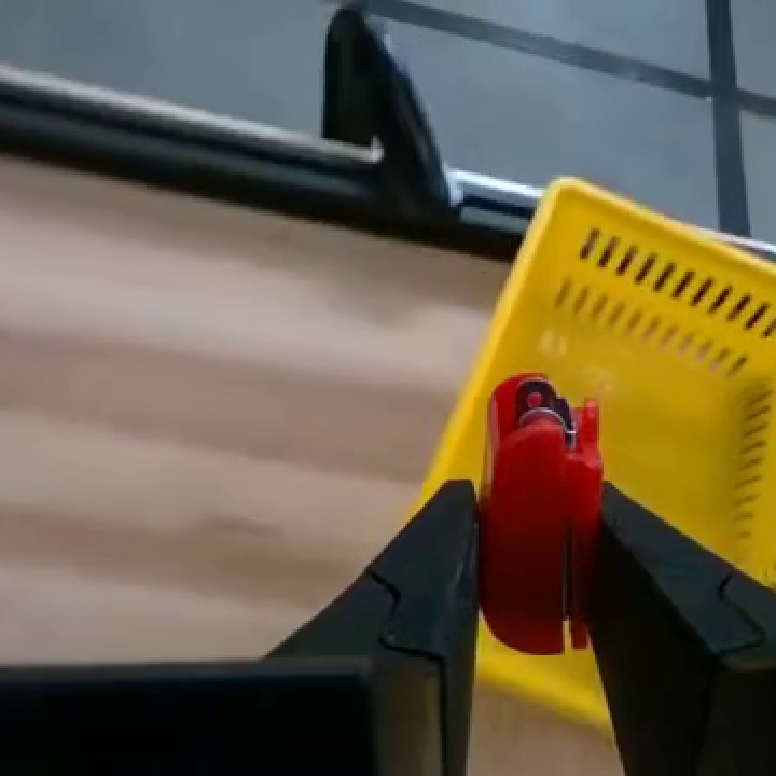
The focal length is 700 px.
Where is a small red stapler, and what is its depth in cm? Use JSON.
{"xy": [533, 507], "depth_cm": 9.3}
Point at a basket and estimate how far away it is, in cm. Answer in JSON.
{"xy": [716, 410], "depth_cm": 26.6}
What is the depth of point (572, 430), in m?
0.10
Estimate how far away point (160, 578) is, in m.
0.20
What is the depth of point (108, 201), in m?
0.25
